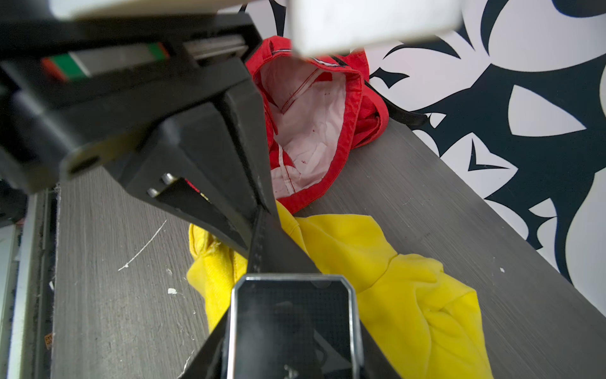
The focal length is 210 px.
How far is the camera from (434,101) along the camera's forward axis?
51.4cm

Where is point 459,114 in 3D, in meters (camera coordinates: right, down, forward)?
(0.338, -0.151, 0.481)

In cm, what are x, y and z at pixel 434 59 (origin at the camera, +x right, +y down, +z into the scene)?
(29.5, -27.3, 49.5)

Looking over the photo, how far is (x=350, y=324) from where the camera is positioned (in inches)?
2.57

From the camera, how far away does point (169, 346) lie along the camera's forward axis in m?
0.228

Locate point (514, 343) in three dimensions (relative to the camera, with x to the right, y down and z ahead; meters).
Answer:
(0.290, 0.196, 0.306)

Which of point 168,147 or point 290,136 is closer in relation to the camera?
point 168,147

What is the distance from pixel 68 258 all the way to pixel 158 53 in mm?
334

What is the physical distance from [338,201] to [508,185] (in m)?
0.345

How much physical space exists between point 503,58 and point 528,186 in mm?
223

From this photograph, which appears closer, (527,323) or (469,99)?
(527,323)

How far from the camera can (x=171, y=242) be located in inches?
11.40

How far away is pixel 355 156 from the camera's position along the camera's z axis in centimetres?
46.5

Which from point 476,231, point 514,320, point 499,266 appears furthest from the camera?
point 476,231

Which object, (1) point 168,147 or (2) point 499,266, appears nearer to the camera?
(1) point 168,147

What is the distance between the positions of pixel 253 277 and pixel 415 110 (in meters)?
0.608

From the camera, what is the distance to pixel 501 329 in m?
0.313

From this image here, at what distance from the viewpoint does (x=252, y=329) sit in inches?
2.39

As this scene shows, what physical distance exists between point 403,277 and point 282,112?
1.061 ft

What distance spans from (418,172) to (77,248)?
1.951 ft

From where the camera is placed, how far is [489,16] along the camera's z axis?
40.6 cm

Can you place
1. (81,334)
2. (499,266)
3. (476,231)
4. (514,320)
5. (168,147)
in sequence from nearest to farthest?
1. (168,147)
2. (81,334)
3. (514,320)
4. (499,266)
5. (476,231)

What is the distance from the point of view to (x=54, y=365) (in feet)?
0.661
